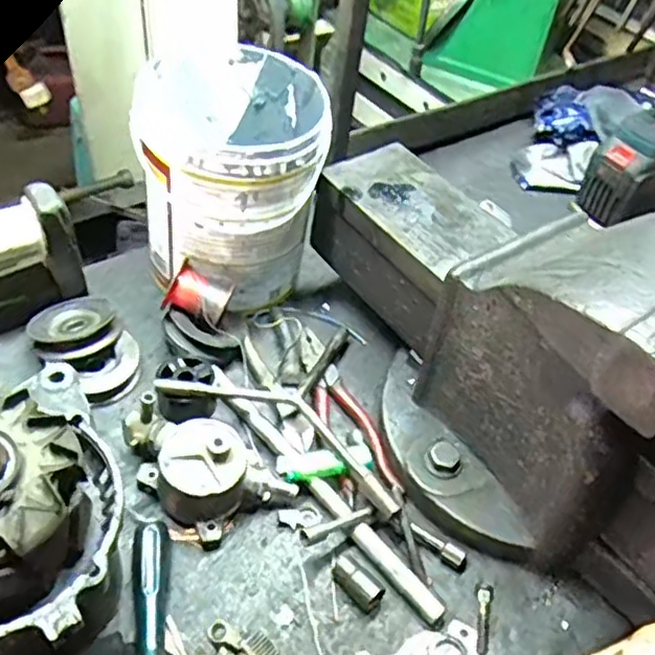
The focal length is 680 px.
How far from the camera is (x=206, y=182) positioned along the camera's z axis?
0.571m

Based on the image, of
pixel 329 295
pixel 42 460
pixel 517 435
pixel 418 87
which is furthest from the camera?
pixel 418 87

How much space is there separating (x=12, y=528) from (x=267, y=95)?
495mm

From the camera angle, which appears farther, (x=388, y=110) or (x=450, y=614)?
(x=388, y=110)

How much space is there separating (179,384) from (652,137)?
0.622m

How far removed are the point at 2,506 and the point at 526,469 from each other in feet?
1.174

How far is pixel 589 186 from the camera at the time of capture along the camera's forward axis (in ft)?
2.842

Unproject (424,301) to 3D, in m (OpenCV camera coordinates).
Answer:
(0.084, -0.022, 0.585)

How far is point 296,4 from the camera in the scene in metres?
0.981

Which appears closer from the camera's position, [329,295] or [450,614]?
[450,614]

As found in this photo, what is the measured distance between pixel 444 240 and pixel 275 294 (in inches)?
7.92

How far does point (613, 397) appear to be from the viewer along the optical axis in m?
0.374

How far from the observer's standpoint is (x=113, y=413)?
1.992ft

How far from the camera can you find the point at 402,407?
604 millimetres

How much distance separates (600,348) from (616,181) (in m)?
0.506

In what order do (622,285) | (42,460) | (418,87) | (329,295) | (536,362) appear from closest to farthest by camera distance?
(42,460) → (622,285) → (536,362) → (329,295) → (418,87)

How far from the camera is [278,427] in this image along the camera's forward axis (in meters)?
0.603

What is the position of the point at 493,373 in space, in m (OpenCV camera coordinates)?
(0.123, 0.034, 0.503)

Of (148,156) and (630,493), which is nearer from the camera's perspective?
(630,493)

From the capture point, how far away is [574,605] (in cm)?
51.8

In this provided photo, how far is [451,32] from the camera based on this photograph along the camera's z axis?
1.175 m

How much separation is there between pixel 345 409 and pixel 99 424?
0.727 ft

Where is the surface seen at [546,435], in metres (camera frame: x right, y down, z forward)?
(0.154, 0.076, 0.476)
